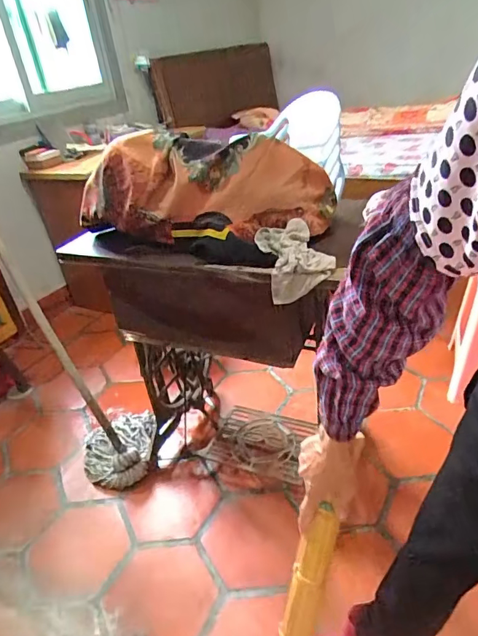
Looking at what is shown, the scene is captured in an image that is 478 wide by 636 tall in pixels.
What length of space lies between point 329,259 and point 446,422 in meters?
0.906

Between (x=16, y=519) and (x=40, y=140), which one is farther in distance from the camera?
(x=40, y=140)

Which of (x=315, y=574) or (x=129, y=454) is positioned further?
(x=129, y=454)

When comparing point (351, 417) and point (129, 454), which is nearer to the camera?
point (351, 417)

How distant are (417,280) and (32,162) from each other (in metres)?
1.877

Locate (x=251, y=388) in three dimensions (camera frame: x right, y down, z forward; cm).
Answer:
(4.7, 26.2, 164.8)

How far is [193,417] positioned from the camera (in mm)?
1484

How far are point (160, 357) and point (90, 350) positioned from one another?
29.85 inches

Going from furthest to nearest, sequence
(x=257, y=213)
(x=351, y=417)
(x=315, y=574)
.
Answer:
1. (x=257, y=213)
2. (x=315, y=574)
3. (x=351, y=417)

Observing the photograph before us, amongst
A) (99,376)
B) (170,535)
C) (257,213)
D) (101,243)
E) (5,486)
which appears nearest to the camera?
(257,213)

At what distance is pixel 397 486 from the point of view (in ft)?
3.882

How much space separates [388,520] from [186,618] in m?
0.521

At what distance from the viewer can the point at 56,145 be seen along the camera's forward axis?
1891 millimetres

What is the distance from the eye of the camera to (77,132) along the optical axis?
1917mm

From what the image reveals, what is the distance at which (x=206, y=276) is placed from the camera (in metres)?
0.858

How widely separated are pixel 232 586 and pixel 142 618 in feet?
0.686

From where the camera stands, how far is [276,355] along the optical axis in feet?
3.302

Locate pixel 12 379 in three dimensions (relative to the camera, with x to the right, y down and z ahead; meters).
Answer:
(-0.831, 0.225, 1.629)

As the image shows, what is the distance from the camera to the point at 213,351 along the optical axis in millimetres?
997

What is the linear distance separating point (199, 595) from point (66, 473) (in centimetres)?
58.7

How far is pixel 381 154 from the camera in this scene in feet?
6.785

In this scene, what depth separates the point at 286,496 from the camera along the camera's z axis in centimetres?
119.9

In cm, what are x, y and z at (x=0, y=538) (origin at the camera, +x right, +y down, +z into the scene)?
(-65.1, 60.1, 121.1)
